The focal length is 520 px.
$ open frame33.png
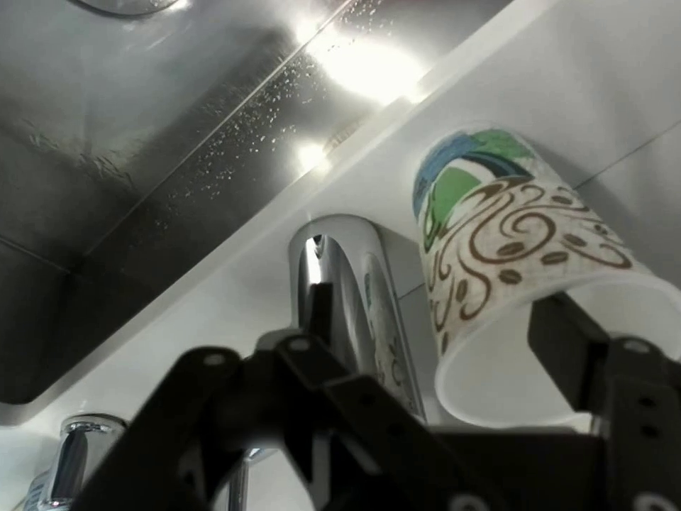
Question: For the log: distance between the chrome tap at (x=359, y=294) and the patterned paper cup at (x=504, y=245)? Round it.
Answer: 8 cm

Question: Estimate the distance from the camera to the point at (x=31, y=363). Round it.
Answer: 42 cm

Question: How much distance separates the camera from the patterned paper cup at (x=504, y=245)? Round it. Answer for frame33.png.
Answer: 18 cm

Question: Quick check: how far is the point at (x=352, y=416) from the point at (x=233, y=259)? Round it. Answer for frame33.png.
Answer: 21 cm

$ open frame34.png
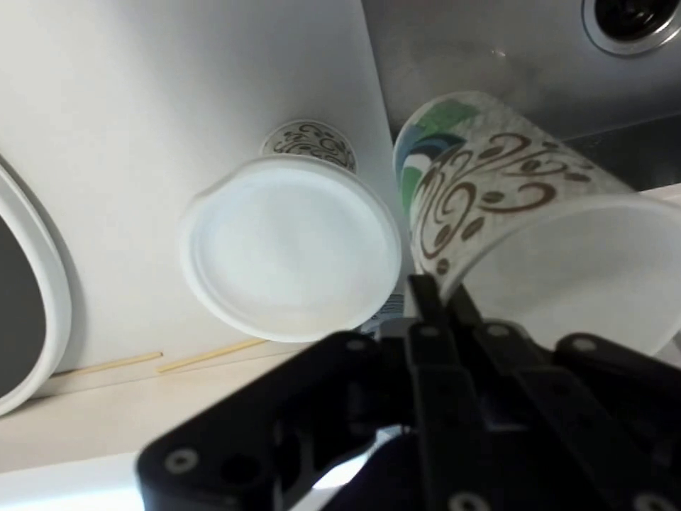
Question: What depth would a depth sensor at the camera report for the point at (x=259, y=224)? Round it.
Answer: 35 cm

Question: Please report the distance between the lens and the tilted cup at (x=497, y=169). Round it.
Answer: 17 cm

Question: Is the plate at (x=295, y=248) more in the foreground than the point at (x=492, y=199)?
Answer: no

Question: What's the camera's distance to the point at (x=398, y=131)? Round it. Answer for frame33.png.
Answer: 24 cm

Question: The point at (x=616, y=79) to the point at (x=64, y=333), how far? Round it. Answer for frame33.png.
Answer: 44 cm

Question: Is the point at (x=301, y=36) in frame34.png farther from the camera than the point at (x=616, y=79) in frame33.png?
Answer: yes

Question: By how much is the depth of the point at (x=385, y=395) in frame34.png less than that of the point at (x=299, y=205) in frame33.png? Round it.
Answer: 15 cm

